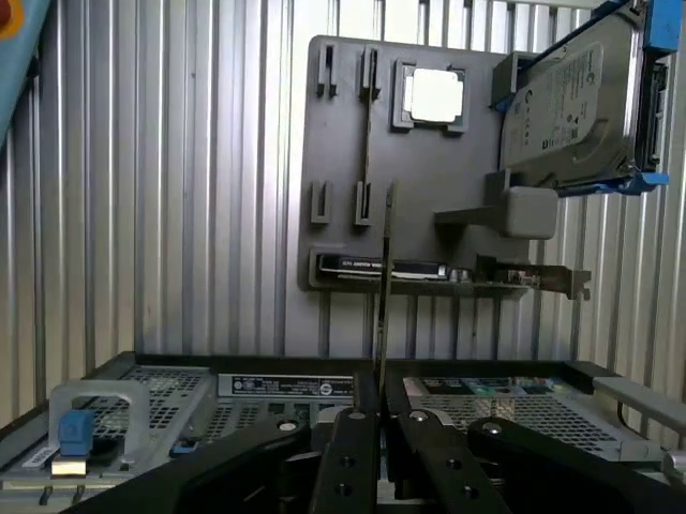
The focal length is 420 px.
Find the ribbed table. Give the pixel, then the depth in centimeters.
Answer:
[161,213], 35.3 centimeters

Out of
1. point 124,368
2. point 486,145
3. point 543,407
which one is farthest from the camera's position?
point 486,145

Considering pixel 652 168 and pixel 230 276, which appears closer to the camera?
pixel 652 168

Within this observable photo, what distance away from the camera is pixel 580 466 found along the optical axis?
84 mm

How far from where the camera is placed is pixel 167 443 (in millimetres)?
234

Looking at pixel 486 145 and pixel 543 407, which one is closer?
pixel 543 407

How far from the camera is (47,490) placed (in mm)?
196

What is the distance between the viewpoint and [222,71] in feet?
1.16

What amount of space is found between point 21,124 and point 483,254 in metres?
0.40

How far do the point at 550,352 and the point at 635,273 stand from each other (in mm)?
113

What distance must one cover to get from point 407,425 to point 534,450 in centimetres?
2.9

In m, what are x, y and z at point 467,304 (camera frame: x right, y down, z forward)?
(0.116, 0.039, 0.388)

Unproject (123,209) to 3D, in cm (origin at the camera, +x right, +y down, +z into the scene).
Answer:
(-18.2, -4.4, 35.0)

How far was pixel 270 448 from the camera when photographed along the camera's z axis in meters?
0.09

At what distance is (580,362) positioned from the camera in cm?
38.2

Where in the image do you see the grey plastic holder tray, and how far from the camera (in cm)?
[343,150], 35.8 cm

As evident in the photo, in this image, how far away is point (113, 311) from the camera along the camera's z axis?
1.158 feet

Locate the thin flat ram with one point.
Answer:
(383, 289)

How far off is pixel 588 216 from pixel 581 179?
0.15 m

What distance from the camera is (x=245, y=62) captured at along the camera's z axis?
35.4cm
